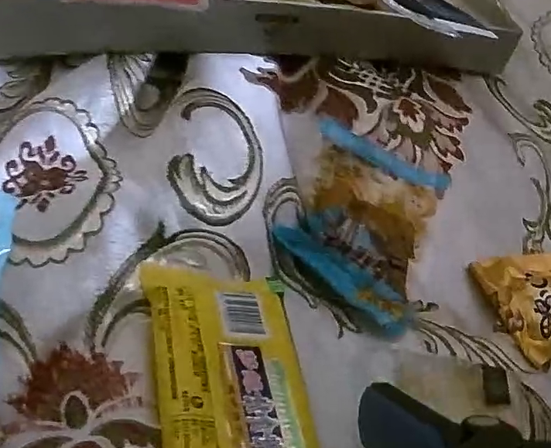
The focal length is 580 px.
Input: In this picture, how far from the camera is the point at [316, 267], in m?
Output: 0.235m.
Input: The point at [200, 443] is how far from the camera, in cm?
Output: It's about 16.0cm away.
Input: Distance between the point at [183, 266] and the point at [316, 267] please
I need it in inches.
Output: The distance is about 2.2in.
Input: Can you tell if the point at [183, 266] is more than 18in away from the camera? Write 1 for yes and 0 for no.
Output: 0
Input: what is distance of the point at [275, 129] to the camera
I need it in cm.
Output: Close to 26.1cm.
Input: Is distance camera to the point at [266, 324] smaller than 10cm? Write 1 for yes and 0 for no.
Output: 0
